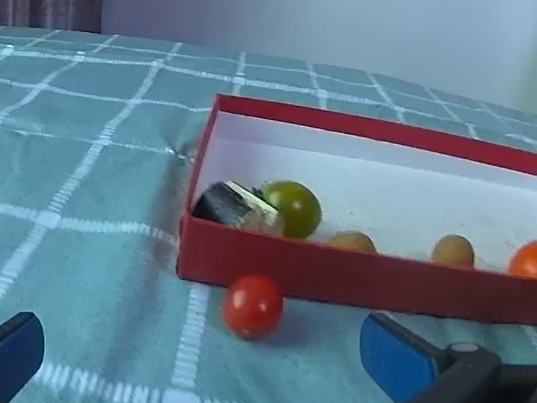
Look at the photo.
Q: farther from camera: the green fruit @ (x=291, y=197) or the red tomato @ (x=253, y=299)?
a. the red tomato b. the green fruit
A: b
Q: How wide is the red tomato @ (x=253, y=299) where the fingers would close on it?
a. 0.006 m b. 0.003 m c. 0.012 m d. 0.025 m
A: d
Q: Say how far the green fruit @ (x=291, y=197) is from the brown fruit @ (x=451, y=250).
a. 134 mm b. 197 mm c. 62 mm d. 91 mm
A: d
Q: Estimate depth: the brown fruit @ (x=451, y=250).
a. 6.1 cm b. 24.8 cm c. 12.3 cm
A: b
